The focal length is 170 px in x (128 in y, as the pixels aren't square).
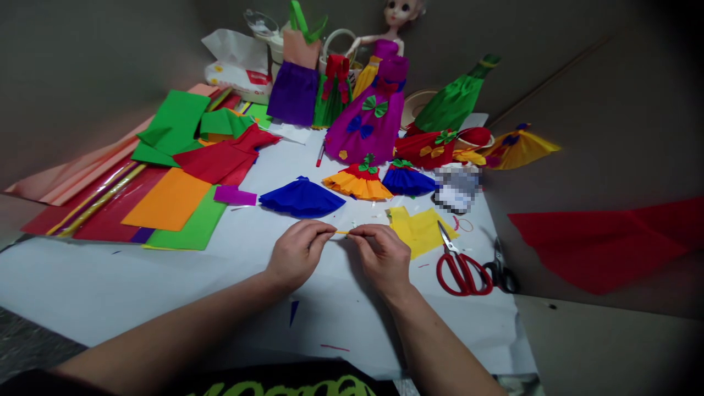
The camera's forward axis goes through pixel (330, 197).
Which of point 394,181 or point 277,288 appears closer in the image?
point 277,288

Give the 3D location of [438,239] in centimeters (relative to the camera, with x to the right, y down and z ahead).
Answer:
(21.2, 10.9, 33.6)

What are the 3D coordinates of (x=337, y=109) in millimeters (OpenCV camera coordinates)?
(17, -292, 421)

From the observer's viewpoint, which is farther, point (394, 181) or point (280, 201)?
point (394, 181)

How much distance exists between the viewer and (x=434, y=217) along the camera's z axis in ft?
1.197

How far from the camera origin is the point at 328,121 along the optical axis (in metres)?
0.448

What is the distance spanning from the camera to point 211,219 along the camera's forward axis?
0.926ft

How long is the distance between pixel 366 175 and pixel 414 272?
259 mm

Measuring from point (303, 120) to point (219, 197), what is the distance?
31.8cm

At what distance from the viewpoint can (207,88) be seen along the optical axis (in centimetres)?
40.3

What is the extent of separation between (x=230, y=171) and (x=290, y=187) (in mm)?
130

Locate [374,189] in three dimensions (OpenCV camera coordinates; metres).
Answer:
(0.089, -0.023, 0.354)

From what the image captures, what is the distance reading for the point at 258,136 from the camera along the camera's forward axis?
0.384 meters

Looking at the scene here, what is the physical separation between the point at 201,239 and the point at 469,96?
1.900 ft

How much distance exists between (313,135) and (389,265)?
16.49 inches

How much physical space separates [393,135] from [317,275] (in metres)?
0.370

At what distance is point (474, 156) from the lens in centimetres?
42.9

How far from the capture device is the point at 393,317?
234mm

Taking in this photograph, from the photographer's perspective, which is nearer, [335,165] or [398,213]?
[398,213]

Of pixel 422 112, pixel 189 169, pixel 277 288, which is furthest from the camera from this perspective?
pixel 422 112

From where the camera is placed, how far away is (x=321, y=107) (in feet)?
1.330

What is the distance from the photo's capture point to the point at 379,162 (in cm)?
39.6

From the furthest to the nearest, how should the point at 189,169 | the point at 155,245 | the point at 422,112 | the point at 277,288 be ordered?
the point at 422,112 → the point at 189,169 → the point at 155,245 → the point at 277,288
